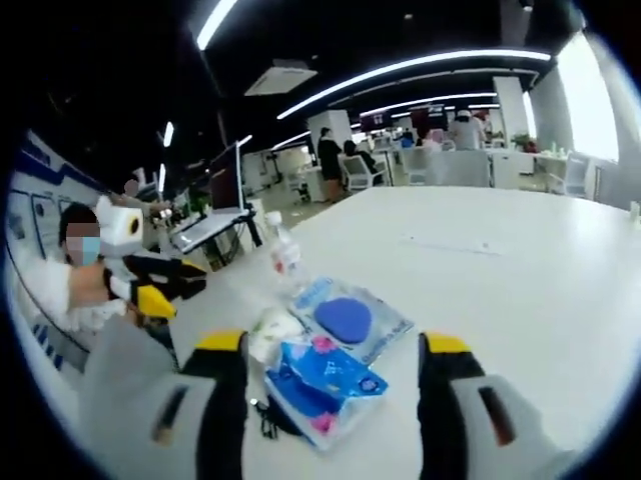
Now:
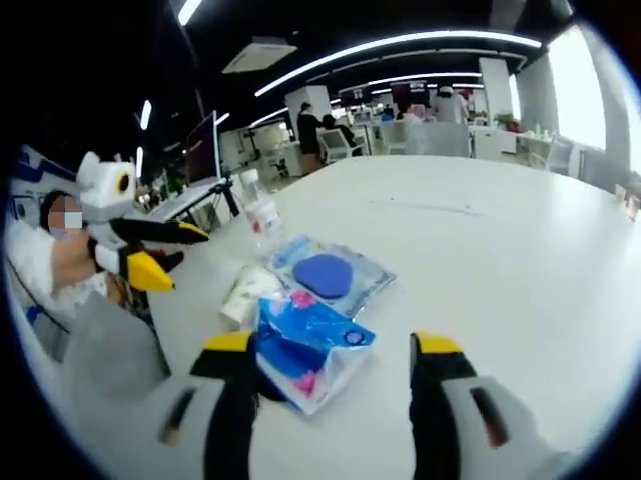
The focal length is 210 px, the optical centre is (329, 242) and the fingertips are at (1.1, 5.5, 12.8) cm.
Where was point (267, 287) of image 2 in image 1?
[290, 331]
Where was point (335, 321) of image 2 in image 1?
[351, 368]
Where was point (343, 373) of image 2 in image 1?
[357, 416]
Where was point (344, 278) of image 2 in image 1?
[363, 323]
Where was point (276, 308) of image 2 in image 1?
[297, 352]
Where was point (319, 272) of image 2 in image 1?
[340, 315]
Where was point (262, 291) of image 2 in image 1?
[285, 335]
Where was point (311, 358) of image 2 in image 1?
[328, 402]
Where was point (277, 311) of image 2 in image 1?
[298, 355]
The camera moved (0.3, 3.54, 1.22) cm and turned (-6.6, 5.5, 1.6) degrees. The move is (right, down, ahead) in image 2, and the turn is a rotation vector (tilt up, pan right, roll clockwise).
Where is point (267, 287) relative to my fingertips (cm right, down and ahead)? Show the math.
In image 1: (290, 331)
Lens distortion: too large to triangulate
Depth by eye: about 27.1 cm
Right of the camera: about -8.4 cm
Down from the camera: about 6.1 cm
Offset = (right, down, depth) - fingertips = (-8.4, 6.1, 27.1) - (1.1, 5.5, 12.8) = (-9.5, 0.6, 14.3) cm
Is that point where the fingertips would close? no
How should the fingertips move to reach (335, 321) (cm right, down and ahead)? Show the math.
In image 1: (351, 368)
Lens distortion: too large to triangulate
Depth by eye: about 21.4 cm
Right of the camera: about 0.6 cm
Down from the camera: about 8.5 cm
Offset = (right, down, depth) - fingertips = (0.6, 8.5, 21.4) - (1.1, 5.5, 12.8) = (-0.5, 3.0, 8.6) cm
Is that point where the fingertips would close? no
